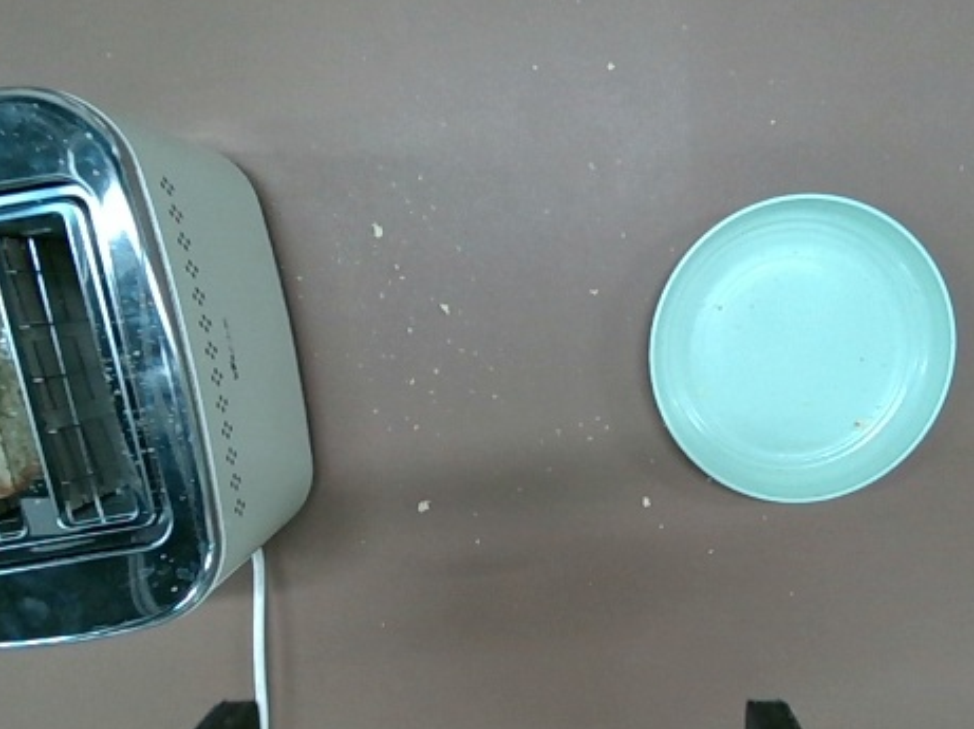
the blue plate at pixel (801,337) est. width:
0.197 m.
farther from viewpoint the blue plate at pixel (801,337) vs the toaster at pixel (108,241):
The blue plate.
